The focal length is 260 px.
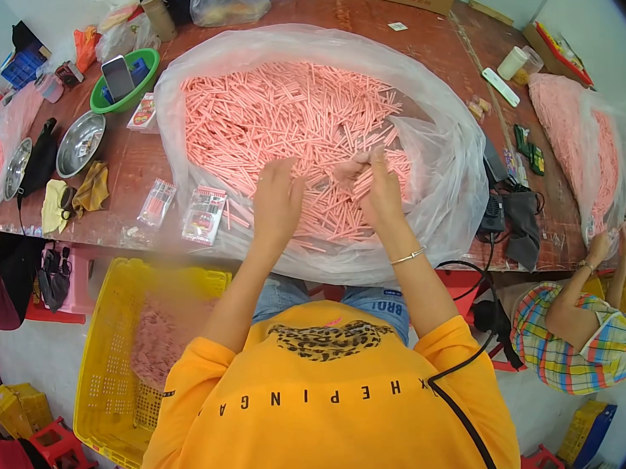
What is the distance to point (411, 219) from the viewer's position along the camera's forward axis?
0.451 m

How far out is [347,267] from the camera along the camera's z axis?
0.450 meters

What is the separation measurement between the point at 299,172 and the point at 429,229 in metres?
0.257

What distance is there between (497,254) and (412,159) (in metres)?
0.286

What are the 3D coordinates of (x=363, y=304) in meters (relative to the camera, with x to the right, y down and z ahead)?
(0.121, 0.164, 0.594)

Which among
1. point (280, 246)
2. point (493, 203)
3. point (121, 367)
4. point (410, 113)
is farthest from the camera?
point (121, 367)

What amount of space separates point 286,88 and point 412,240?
0.373 meters

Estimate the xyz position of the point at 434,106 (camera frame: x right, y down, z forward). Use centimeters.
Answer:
(23.3, -24.1, 40.8)

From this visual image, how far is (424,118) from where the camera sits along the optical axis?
1.729 ft

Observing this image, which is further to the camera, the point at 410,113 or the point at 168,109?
the point at 410,113

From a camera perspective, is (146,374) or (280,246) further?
(146,374)

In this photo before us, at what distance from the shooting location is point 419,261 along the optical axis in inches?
14.34

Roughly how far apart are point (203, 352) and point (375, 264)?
12.29 inches

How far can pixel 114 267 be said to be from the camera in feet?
1.959

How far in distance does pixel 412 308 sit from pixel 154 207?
523 mm

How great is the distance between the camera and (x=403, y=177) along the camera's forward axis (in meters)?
0.485

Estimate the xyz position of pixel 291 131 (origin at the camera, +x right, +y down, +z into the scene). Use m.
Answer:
(-0.041, -0.207, 0.492)

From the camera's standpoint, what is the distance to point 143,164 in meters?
0.488

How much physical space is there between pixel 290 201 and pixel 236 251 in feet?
0.519

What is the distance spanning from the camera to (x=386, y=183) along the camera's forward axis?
37.0 centimetres

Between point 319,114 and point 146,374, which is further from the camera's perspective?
point 146,374

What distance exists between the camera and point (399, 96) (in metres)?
0.531

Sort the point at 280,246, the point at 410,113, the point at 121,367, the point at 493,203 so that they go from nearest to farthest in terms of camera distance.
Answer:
the point at 280,246 → the point at 493,203 → the point at 410,113 → the point at 121,367
